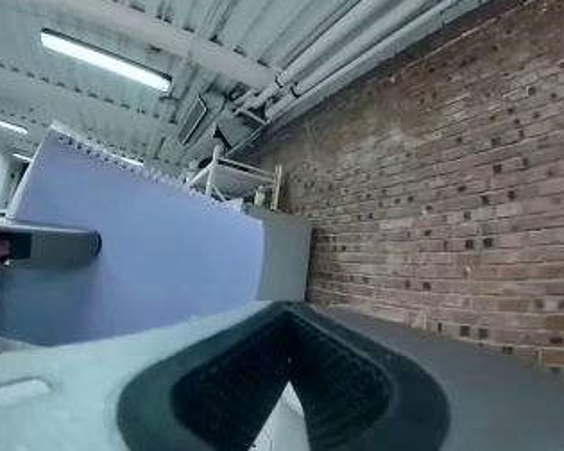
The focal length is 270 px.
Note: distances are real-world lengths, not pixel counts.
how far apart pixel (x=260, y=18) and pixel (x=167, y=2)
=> Approximately 74.2 centimeters.
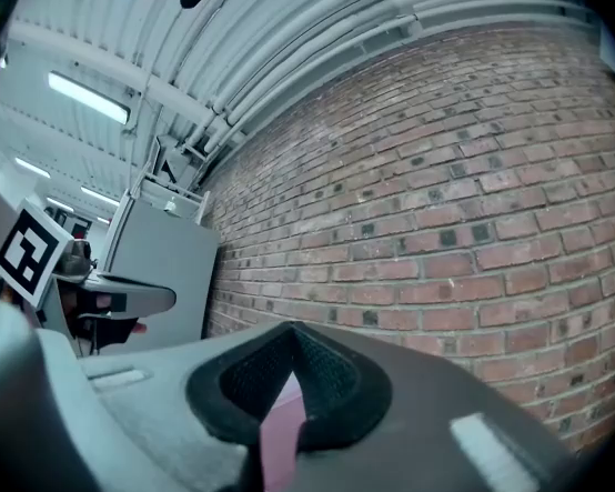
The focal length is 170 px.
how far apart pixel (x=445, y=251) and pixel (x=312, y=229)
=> Approximately 39.9 centimeters.
